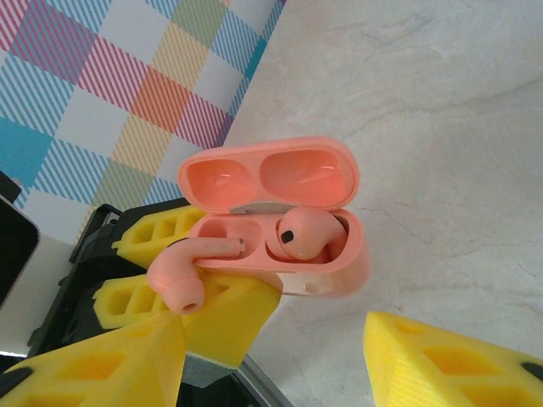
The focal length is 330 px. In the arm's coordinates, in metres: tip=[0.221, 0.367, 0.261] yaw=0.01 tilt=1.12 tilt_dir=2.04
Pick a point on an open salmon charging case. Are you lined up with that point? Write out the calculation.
Open salmon charging case: pixel (344, 259)
Going straight down, the gripper lands at: (495, 357)
Gap right in the picture ≈ 0.022 m (measured parallel to the ground, though from here the point appears left of the landing spot)
Gap up in the picture ≈ 0.017 m
Picture right, in the arm's axes = (cos(yaw), sin(yaw)) = (cos(0.01), sin(0.01)) = (1.000, 0.010)
Picture up, in the arm's axes = (-sin(yaw), cos(yaw)) = (-0.010, 1.000)
Move = gap right × picture right + gap up × picture up = 0.022 × (1.000, 0.010) + 0.017 × (-0.010, 1.000) = (0.022, 0.017) m
Target = tip + move = (0.221, 0.367) + (0.022, 0.017) = (0.243, 0.384) m
Length of the move = √(0.022² + 0.017²) = 0.028 m
Lined up (within 0.02 m)? 0.028 ≥ 0.02, so no
